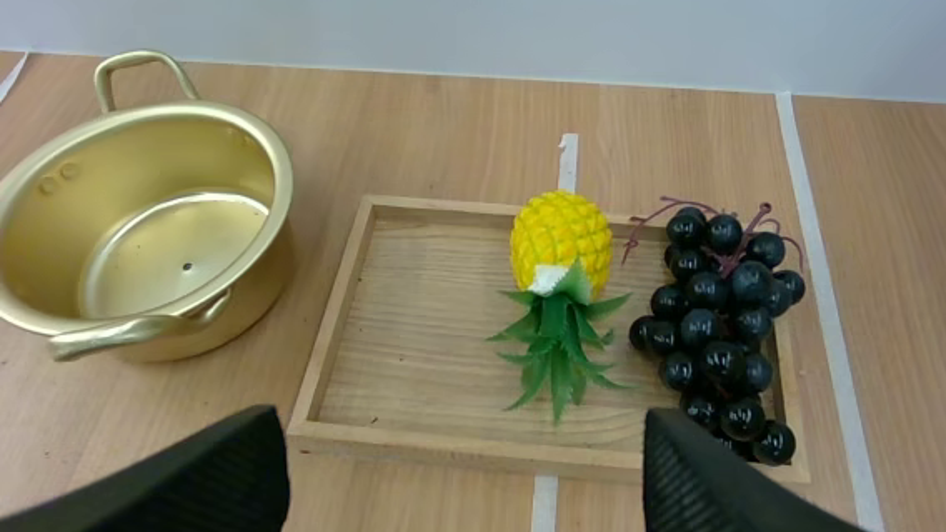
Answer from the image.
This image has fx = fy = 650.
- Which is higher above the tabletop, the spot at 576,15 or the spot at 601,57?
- The spot at 576,15
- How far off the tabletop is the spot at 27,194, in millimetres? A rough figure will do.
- Roughly 66 mm
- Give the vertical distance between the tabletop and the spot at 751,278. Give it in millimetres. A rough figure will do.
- Roughly 67 mm
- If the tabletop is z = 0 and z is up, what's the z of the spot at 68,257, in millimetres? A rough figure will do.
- Roughly 24 mm
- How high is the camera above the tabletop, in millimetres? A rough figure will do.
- Roughly 342 mm
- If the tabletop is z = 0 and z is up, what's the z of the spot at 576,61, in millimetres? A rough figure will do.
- Roughly 19 mm
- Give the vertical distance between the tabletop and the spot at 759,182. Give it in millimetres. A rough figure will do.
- Roughly 0 mm
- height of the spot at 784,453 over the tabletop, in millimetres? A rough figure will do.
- Roughly 41 mm
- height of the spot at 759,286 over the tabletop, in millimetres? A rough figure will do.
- Roughly 64 mm
